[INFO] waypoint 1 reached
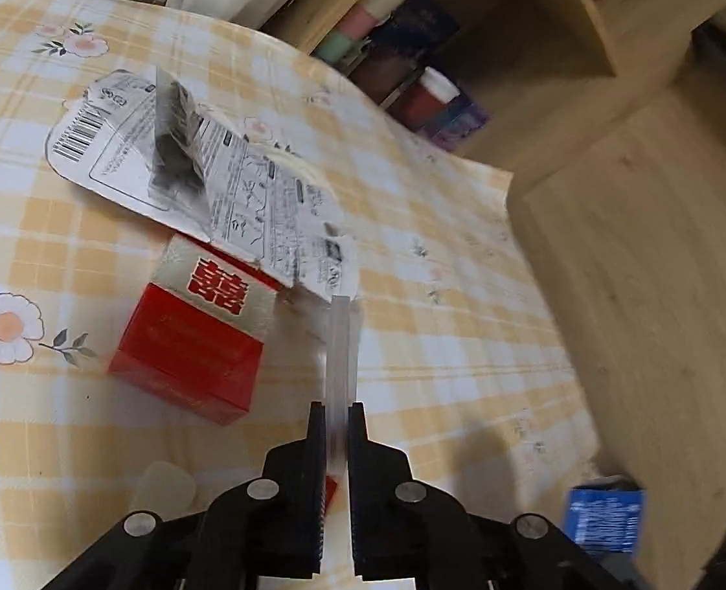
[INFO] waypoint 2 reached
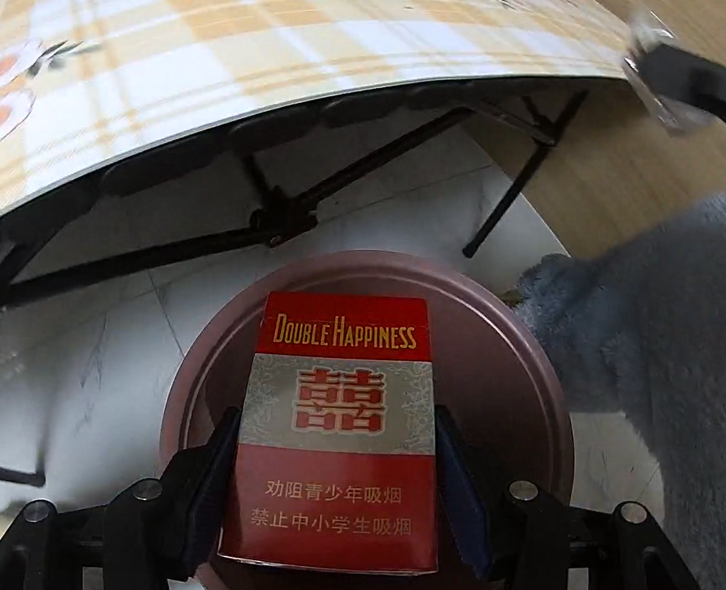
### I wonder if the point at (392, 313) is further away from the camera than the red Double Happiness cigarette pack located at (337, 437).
Yes

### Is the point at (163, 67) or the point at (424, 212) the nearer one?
The point at (163, 67)

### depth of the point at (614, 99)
22.8 in

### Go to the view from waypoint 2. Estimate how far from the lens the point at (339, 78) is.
3.9 in

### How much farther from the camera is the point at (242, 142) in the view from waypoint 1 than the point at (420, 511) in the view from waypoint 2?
5.1 in

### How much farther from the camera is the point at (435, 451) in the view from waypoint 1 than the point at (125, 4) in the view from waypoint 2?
5.3 in

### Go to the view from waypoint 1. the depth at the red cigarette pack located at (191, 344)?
5.4 in

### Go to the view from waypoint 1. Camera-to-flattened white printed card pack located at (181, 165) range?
6.0 in

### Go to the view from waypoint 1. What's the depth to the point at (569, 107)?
22.5 in

